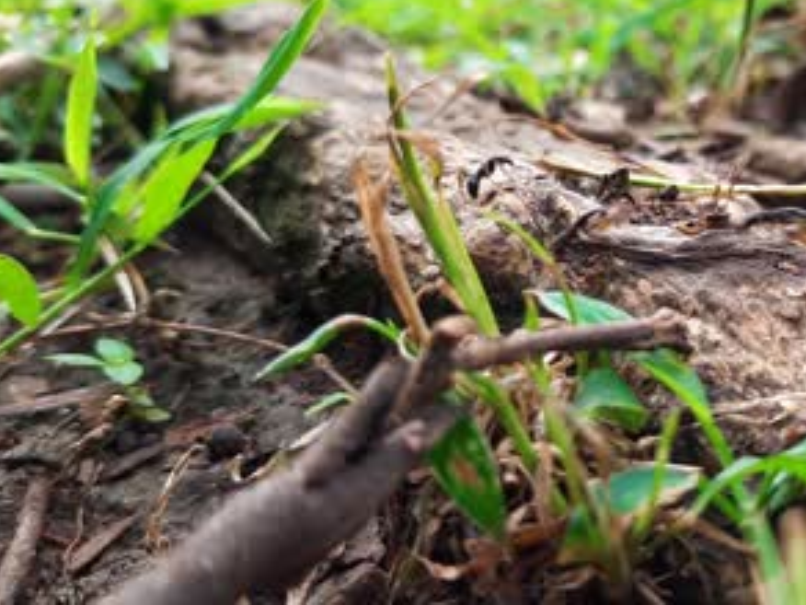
Depth of the green leaf seen at 200,131 from the viewer?

10.7 inches.

What's the physical length of the dry stick seen at 387,247?

1.1 inches.

How far back from the lens is the tiny seedling seen at 117,374?

11.0 inches.

